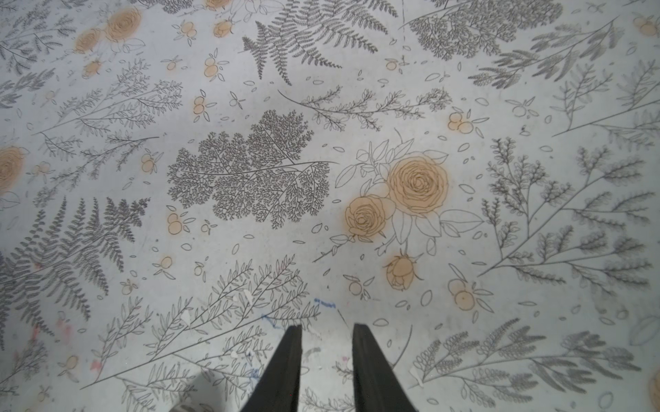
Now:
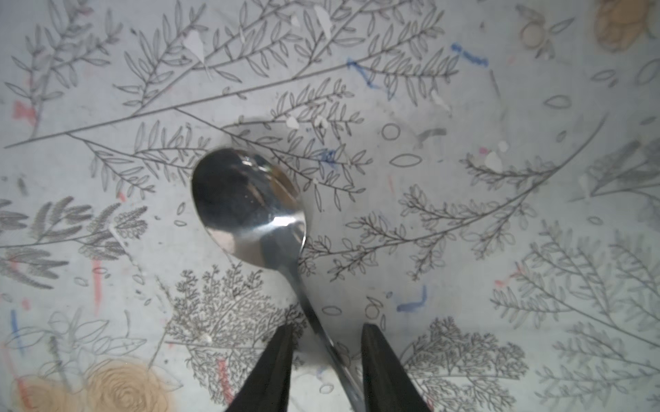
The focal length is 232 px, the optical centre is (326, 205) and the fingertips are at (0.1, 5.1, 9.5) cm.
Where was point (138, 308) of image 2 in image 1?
out of view
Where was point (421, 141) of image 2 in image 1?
[307, 357]
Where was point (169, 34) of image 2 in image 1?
[174, 313]
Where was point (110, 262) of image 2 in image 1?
out of view
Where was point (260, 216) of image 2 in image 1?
out of view
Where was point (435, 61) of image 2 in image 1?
[307, 309]
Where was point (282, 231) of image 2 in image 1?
out of view
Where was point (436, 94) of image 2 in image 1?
[310, 327]
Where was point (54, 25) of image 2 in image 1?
[122, 316]
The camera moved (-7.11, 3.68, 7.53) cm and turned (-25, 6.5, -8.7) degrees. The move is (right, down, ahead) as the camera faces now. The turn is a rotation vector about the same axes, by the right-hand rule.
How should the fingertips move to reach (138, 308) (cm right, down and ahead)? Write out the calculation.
Match in image 1: out of view, so can't triangulate
Estimated depth ≈ 9.7 cm
Right of the camera ≈ -7.9 cm
Down from the camera ≈ 4.0 cm
From the fingertips = (right, down, depth) - fingertips = (-7.9, 4.0, 9.7) - (0.1, 5.1, 9.5) = (-8.0, -1.1, 0.2) cm
Is that point where the fingertips would close? no
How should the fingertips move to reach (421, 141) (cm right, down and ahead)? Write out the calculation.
Match in image 1: (307, 357)
Lens distortion: small
Corrected for the turn = (307, 357) rotated by (25, -6.5, 8.7) degrees = (272, 235)
Disparity in x = 272 - 421 = -149 px
Pixels from centre = 272 - 326 = -54 px
Depth = (focal length · move right - pixels from centre · move ahead) / disparity = (232 · (-7.11) - (-54) · 7.53) / (-149) = (-1649.52 - (-406.62)) / (-149) = -1242.9 / (-149) = 8.3 cm
Right of the camera ≈ 3.4 cm
Down from the camera ≈ -2.1 cm
From the fingertips = (right, down, depth) - fingertips = (3.4, -2.1, 8.3) - (0.1, 5.1, 9.5) = (3.3, -7.2, -1.2) cm
Is that point where the fingertips would close? no
